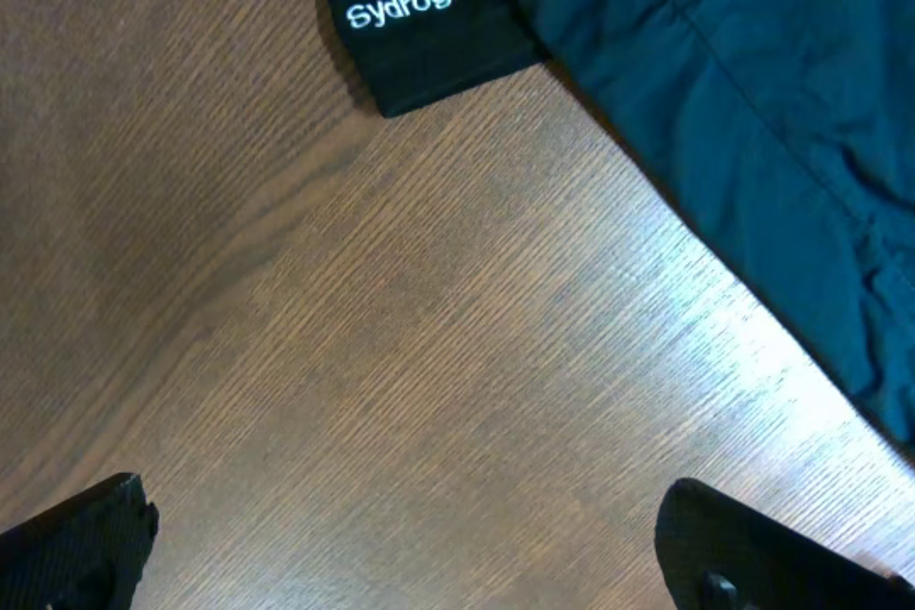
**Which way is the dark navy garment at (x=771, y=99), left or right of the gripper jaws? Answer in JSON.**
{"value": "right"}

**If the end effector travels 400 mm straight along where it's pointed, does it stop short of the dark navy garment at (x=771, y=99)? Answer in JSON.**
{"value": false}

